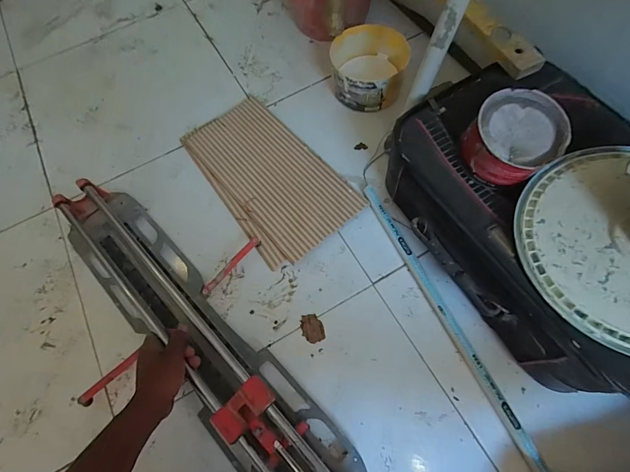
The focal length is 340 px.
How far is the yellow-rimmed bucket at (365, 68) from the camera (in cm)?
77.4
